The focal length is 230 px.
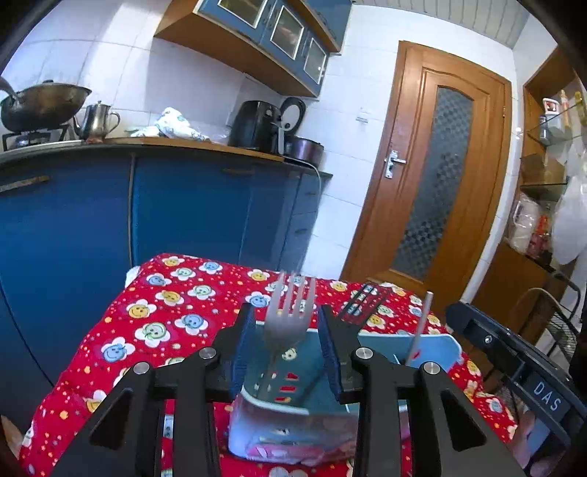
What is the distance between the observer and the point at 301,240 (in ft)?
4.786

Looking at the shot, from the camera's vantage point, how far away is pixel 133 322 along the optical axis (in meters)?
0.216

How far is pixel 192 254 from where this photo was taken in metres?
0.680

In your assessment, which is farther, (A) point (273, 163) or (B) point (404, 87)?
(B) point (404, 87)

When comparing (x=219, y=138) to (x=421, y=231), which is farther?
(x=421, y=231)

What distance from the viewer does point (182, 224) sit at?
0.601m

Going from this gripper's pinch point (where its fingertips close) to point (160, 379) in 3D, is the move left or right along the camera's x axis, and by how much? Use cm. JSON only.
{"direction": "left", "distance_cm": 4.6}

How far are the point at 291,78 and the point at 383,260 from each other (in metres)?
1.268

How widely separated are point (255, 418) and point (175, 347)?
0.543ft

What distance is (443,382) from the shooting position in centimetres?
5.5

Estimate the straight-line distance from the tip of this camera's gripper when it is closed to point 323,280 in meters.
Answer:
0.324

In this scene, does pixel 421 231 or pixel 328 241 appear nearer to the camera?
pixel 421 231

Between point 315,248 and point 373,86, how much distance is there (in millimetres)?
1240

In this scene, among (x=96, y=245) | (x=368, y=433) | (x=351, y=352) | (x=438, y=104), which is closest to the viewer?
(x=368, y=433)

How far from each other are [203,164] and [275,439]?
63.8 centimetres

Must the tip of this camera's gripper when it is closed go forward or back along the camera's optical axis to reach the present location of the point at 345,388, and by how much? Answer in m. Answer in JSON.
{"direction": "back", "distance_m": 0.067}

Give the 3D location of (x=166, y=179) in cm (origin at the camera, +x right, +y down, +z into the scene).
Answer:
(-30.7, -18.1, 49.3)

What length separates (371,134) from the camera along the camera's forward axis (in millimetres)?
1245

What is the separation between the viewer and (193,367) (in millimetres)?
66

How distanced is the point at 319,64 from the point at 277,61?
48.9 centimetres

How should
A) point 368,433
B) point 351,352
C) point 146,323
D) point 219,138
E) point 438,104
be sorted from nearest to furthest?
1. point 368,433
2. point 351,352
3. point 146,323
4. point 219,138
5. point 438,104

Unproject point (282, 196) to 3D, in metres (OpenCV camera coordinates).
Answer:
(-0.029, -0.257, 1.042)

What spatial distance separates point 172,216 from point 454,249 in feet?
4.883

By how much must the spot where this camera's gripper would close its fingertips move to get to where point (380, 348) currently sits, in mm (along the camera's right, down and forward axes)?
(73, 41, 26)

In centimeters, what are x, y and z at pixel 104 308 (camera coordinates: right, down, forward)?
(-48.1, 14.9, 43.2)

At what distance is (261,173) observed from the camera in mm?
833

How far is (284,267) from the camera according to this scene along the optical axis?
1.402m
